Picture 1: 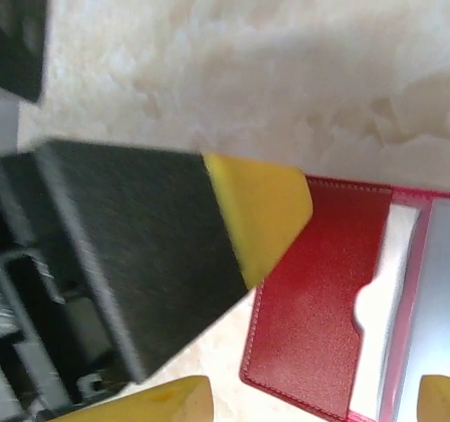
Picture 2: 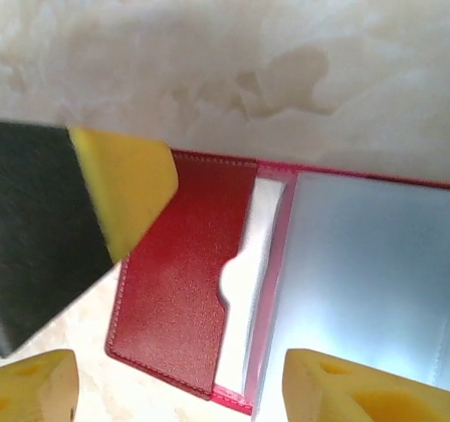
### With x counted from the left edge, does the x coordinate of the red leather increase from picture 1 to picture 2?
No

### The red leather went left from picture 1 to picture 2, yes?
Yes

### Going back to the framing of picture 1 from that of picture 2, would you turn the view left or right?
Left

